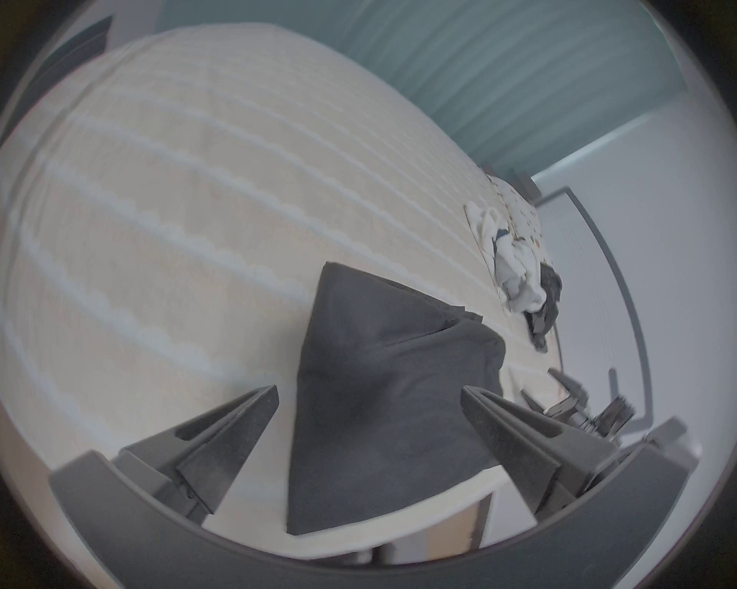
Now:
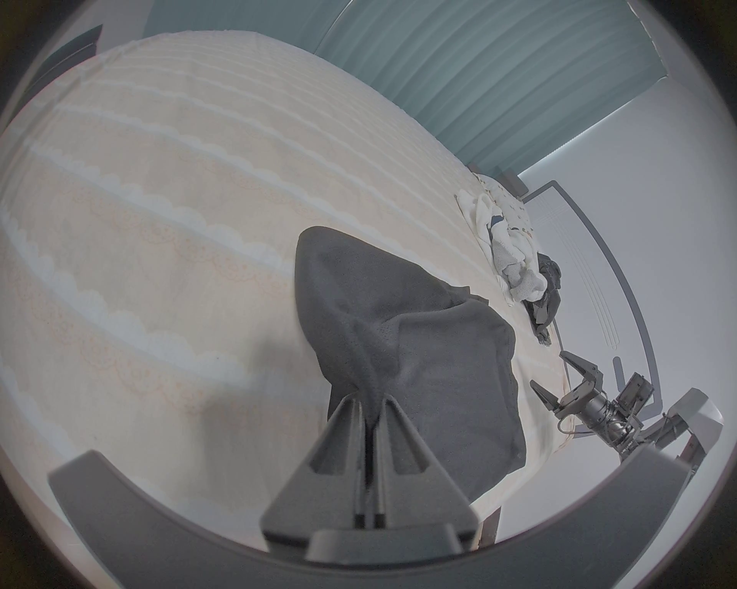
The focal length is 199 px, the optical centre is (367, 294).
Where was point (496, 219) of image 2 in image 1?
[502, 232]
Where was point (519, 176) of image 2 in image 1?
[533, 179]
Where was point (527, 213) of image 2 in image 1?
[538, 217]
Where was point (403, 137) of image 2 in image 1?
[417, 145]
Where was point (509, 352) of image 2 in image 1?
[498, 363]
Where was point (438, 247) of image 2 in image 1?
[441, 266]
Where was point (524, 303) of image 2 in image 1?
[523, 313]
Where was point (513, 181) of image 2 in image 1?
[526, 185]
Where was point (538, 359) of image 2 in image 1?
[532, 367]
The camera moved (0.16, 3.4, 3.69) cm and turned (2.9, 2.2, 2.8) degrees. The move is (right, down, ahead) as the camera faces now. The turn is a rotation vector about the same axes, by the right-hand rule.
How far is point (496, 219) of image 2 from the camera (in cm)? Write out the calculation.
Same point in image 1: (502, 232)
Lens distortion: too large to triangulate
Depth by eye ≈ 41.1 cm
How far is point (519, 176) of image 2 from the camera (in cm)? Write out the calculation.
Same point in image 1: (533, 179)
Lens distortion: too large to triangulate
Depth by eye ≈ 123.0 cm
